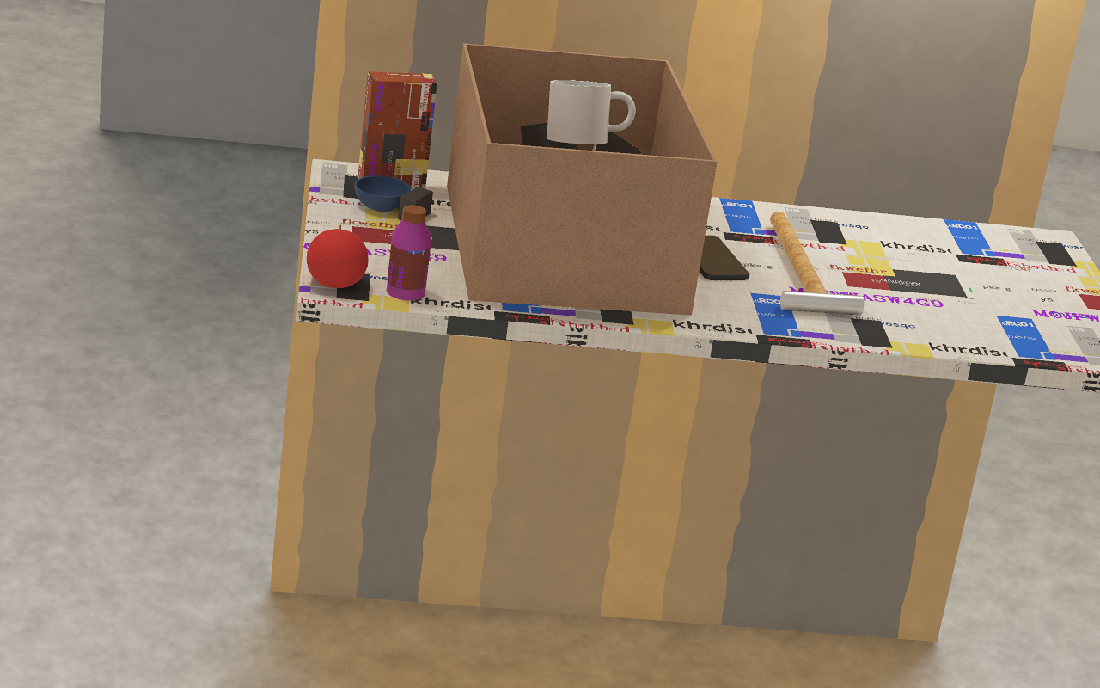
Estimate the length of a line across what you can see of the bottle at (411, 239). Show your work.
Real size: about 12.5 cm
Edges: (404, 300), (415, 206)
Apparent size = sqrt((415 - 404)^2 + (300 - 206)^2) = 95 px
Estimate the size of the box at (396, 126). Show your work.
Real size: about 15.3 cm
Edges: (392, 177), (402, 73)
Apparent size = sqrt((402 - 392)^2 + (177 - 73)^2) = 104 px
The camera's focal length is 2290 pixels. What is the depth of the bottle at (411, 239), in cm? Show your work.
Distance from the camera = focal length * real size / apparent size = 2290 * 12.5 / 95 = 301.3 cm
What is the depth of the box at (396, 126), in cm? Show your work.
Distance from the camera = focal length * real size / apparent size = 2290 * 15.3 / 104 = 336.9 cm
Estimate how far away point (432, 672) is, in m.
3.810
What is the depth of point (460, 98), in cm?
326.7
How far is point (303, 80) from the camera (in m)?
5.814
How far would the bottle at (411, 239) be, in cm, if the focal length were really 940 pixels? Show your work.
Distance from the camera = focal length * real size / apparent size = 940 * 12.5 / 95 = 123.7 cm
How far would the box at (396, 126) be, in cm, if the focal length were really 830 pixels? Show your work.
Distance from the camera = focal length * real size / apparent size = 830 * 15.3 / 104 = 122.1 cm
